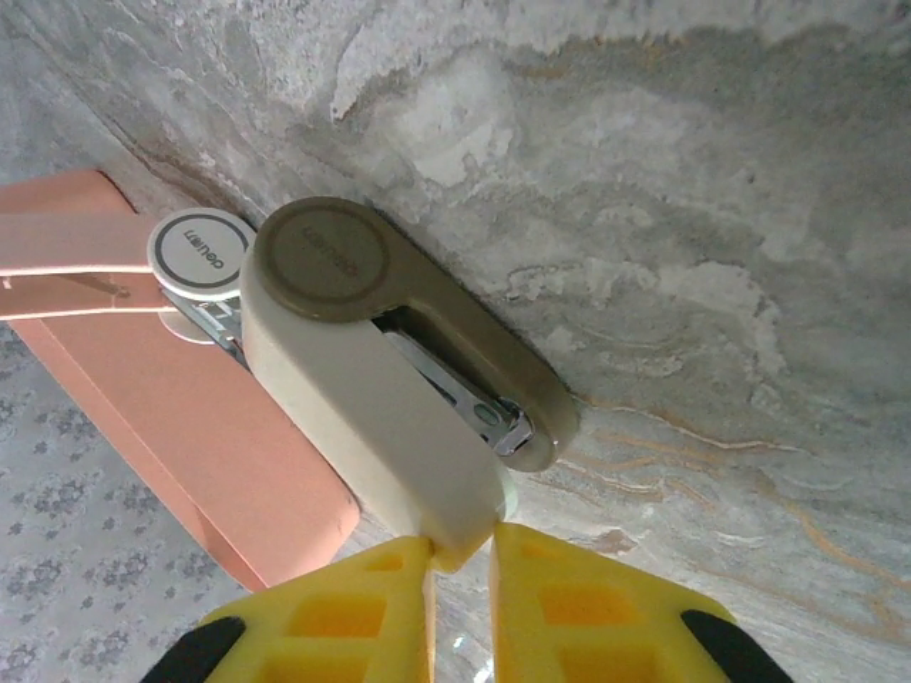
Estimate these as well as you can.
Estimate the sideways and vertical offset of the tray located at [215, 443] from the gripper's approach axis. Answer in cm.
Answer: 8.2 cm to the left, 3.9 cm down.
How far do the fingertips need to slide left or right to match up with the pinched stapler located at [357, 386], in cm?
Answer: 1.7 cm to the left.
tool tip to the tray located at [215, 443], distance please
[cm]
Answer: Roughly 12.5 cm.
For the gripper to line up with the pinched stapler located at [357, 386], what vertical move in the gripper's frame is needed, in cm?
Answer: 2.7 cm up.
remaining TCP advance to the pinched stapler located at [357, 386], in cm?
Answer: Roughly 0.9 cm.
